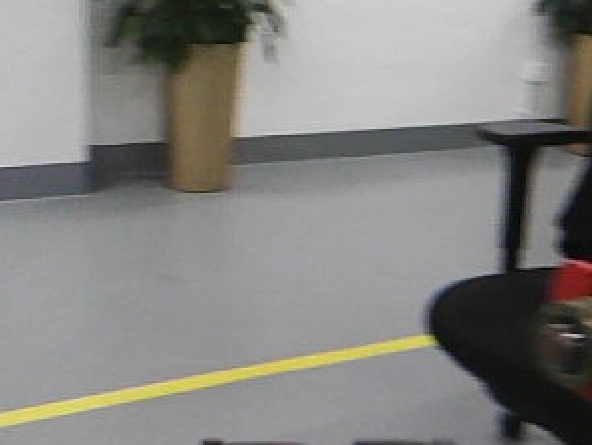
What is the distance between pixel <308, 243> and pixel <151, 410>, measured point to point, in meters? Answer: 1.06 m
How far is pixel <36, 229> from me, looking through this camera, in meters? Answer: 2.99 m
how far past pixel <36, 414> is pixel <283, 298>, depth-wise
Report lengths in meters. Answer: 0.61 m
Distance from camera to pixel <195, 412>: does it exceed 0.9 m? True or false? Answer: true
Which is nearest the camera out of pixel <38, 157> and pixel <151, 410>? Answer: pixel <151, 410>
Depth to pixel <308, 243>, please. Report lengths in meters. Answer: 3.00 m
